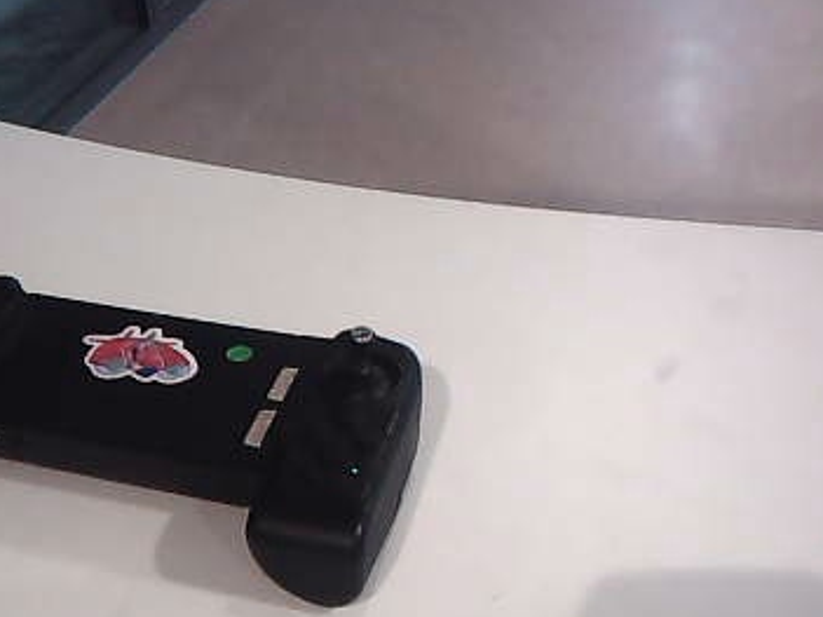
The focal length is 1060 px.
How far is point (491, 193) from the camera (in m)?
1.871
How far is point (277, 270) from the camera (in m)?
0.501
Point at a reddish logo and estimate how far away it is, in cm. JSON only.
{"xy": [139, 357], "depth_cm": 41.4}
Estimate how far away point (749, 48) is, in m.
2.212
